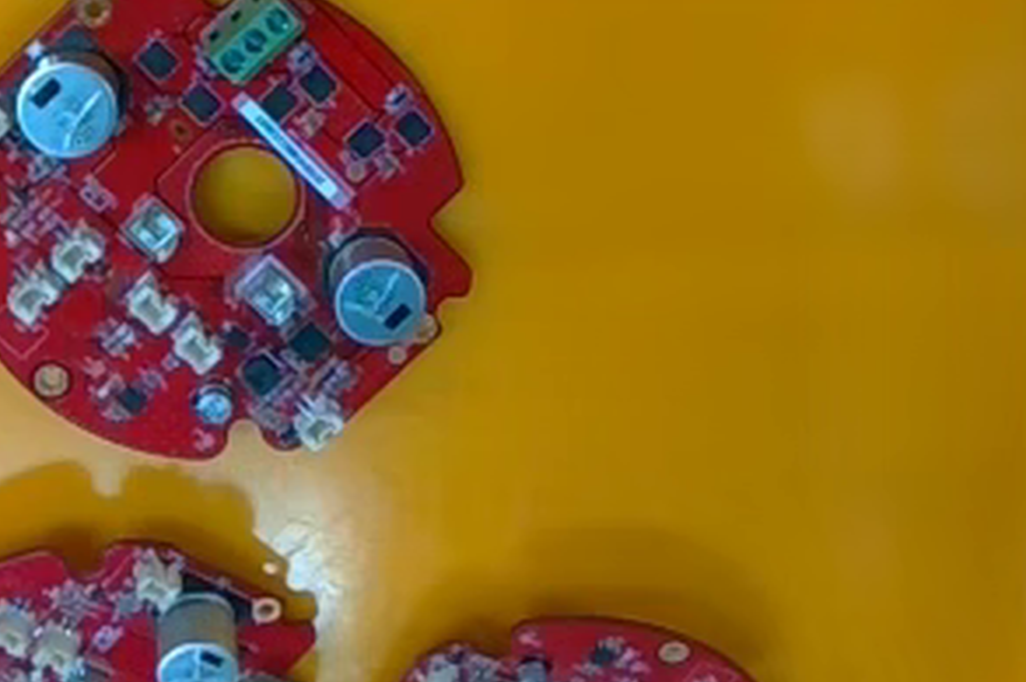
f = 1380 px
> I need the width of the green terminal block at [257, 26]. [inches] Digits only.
0.6
